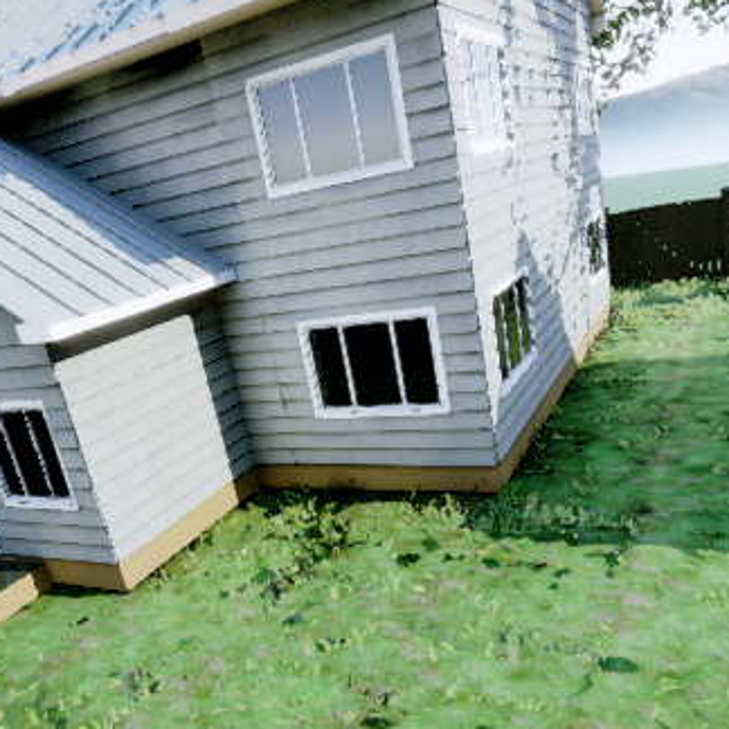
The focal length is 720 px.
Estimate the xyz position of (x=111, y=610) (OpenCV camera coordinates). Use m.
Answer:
(-3.01, 2.93, 8.12)

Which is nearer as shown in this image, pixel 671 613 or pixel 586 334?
pixel 671 613

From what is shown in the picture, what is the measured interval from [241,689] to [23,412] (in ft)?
13.9

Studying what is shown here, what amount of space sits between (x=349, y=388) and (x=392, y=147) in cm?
308

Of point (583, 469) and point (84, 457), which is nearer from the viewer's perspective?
point (84, 457)

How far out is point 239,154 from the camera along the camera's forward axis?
947 centimetres

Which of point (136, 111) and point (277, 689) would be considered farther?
point (136, 111)

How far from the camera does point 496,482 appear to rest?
9.27 metres

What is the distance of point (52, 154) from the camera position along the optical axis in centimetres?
1077

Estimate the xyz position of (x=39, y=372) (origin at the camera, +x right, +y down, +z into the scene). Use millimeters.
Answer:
(-3624, 114, 7855)

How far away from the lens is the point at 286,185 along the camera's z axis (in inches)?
368

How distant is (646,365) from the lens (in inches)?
536

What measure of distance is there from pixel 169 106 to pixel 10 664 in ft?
23.4

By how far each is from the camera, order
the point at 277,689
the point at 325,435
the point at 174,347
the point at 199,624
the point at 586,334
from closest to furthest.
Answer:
the point at 277,689 → the point at 199,624 → the point at 174,347 → the point at 325,435 → the point at 586,334

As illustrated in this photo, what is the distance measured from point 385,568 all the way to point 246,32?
21.4ft

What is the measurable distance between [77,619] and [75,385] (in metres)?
2.76

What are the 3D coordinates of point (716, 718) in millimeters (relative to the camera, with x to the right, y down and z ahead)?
(2542, 2584, 5097)

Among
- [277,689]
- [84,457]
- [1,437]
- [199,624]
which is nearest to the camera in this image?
[277,689]

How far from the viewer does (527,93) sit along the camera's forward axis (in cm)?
1135

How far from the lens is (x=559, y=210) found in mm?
12996

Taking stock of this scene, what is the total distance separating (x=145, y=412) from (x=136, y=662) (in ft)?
10.2

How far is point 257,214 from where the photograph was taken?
960cm

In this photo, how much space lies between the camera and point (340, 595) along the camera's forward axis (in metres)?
7.61
